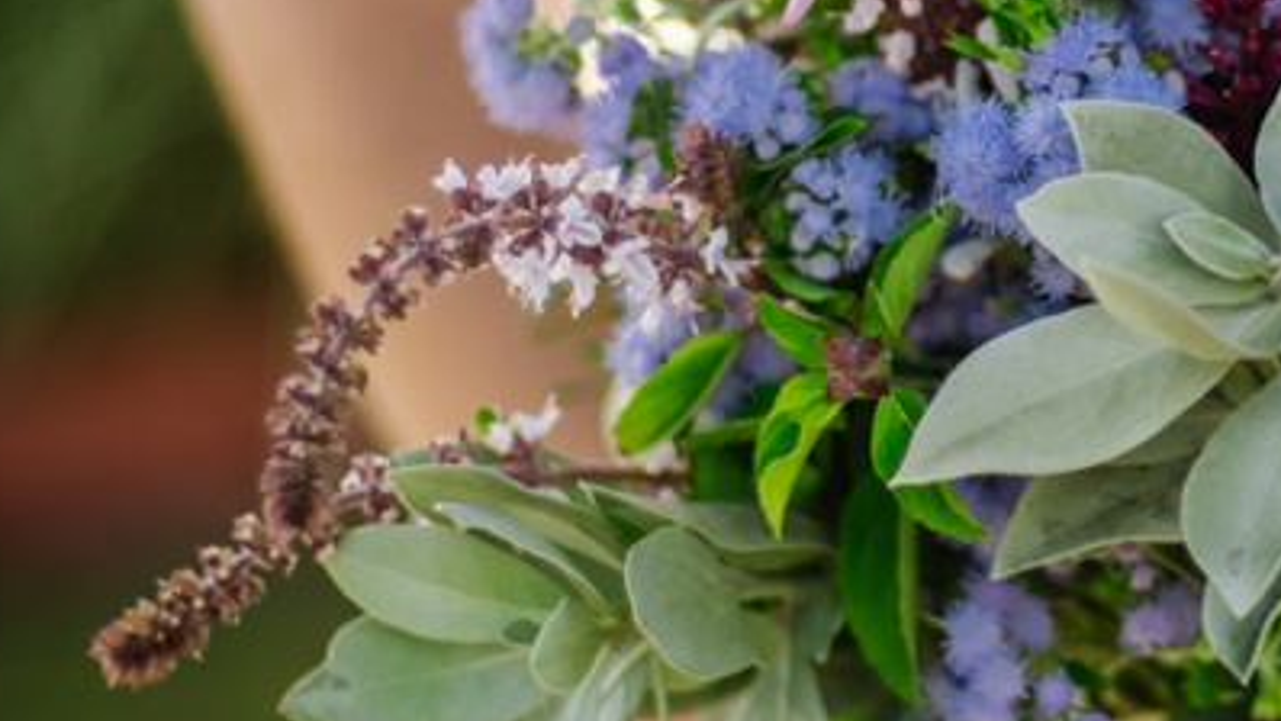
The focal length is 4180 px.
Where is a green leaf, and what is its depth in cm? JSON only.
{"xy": [1054, 400], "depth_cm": 72.7}
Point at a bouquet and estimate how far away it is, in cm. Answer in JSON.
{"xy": [1112, 162], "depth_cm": 72.4}
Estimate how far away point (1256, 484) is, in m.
0.724
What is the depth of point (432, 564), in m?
0.762
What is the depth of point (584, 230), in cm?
73.6
